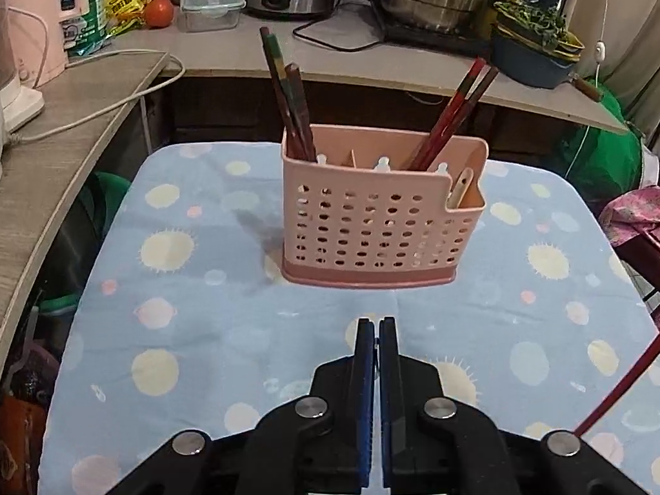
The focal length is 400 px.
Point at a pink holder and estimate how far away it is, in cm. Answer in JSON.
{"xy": [359, 224], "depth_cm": 34.5}
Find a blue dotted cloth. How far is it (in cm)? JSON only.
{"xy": [190, 330], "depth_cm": 33.0}
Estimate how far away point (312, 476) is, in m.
0.06
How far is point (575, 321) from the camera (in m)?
0.41
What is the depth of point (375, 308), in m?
0.39
